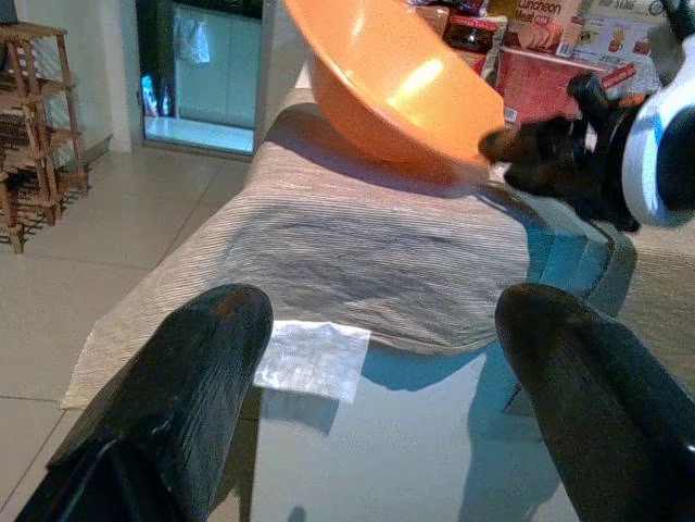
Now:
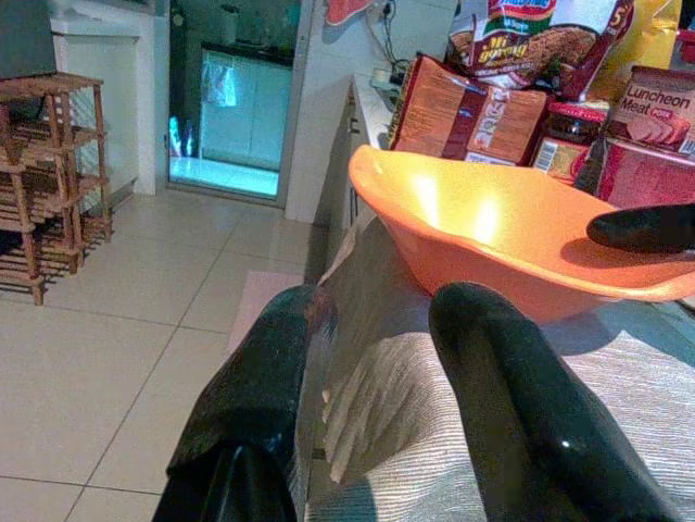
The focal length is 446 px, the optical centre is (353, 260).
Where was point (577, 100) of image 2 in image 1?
[478, 14]
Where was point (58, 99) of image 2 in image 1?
[20, 50]
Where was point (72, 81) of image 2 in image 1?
[33, 30]
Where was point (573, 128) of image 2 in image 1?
[470, 37]
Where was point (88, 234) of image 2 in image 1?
[64, 188]
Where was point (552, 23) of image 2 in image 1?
out of view
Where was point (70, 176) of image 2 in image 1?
[39, 128]
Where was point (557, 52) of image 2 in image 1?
out of view
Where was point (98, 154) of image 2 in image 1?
[67, 108]
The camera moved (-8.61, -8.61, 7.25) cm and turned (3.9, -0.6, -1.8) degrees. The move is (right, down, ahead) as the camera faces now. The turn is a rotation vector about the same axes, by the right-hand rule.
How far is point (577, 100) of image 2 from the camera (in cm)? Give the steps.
In image 1: (478, 14)
Lens distortion: small
With the camera's turn undone = (478, 14) rotated by (-3.9, 0.6, 1.8) degrees = (486, 55)
Shift in x = 486 - 577 = -91 px
Pixels from centre = 486 - 353 = 133 px
Depth = (focal length × move right - pixels from centre × move ahead) / shift = (446 × (-8.61) - 133 × 7.25) / (-91) = (-3840.06 - 964.25) / (-91) = -4804.31 / (-91) = 52.8 cm
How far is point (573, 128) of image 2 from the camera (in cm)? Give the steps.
In image 1: (470, 37)
Lens distortion: small
With the camera's turn undone = (470, 37) rotated by (-3.9, 0.6, 1.8) degrees = (478, 77)
Shift in x = 478 - 573 = -95 px
Pixels from centre = 478 - 353 = 125 px
Depth = (focal length × move right - pixels from centre × move ahead) / shift = (446 × (-8.61) - 125 × 7.25) / (-95) = (-3840.06 - 906.25) / (-95) = -4746.31 / (-95) = 50.0 cm
